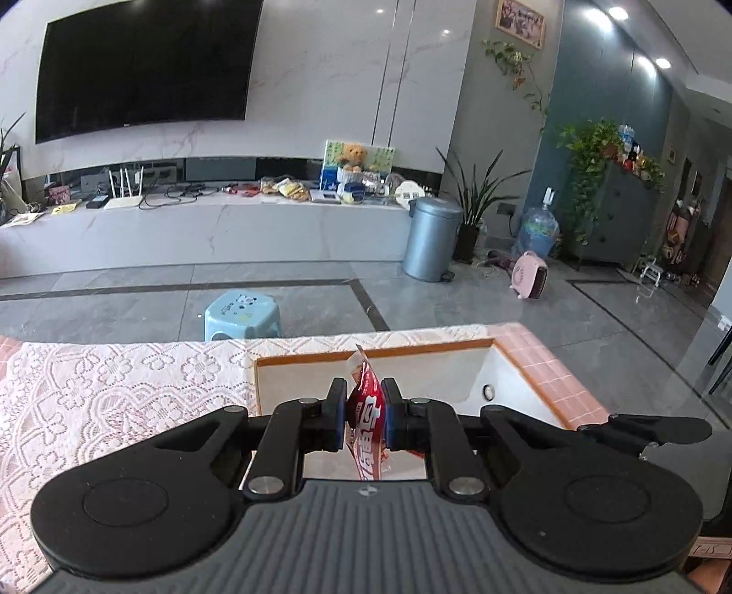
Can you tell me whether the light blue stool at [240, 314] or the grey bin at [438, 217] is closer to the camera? the light blue stool
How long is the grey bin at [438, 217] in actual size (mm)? approximately 433 mm
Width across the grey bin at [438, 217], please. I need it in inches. approximately 9.3 in
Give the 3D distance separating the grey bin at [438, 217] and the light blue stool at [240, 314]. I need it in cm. approximately 103.8 cm
